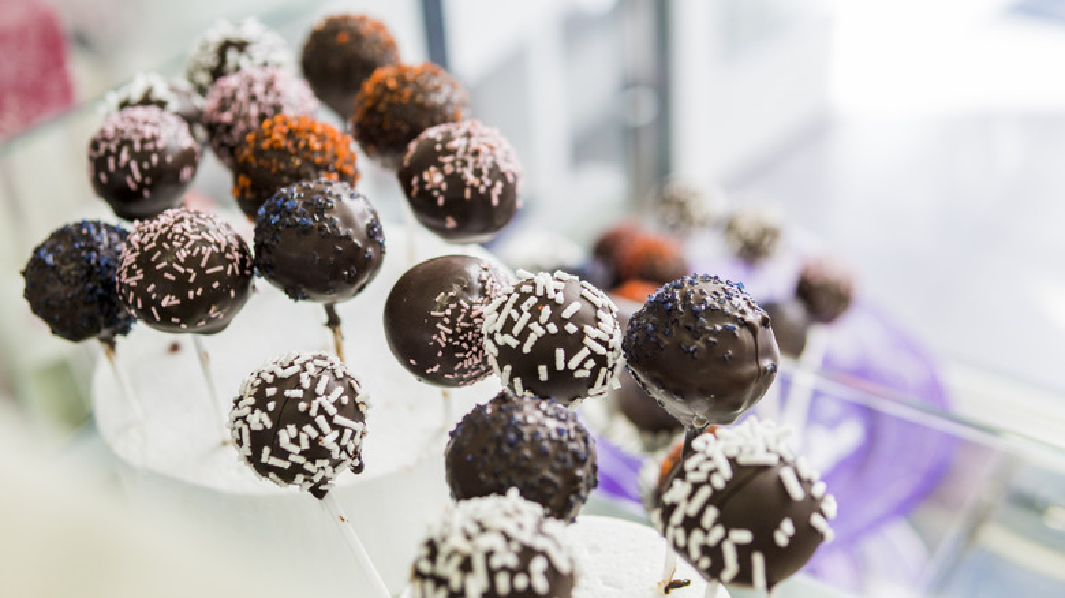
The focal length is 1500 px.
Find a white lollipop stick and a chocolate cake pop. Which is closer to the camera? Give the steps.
White lollipop stick: pixel (804, 384), depth ≈ 56.6 cm
Chocolate cake pop: pixel (746, 507), depth ≈ 37.8 cm
Comparison: 37.8 < 56.6
Closer to the camera: chocolate cake pop
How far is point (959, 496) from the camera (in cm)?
59.1
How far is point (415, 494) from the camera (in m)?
0.49
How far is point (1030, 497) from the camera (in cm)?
55.7
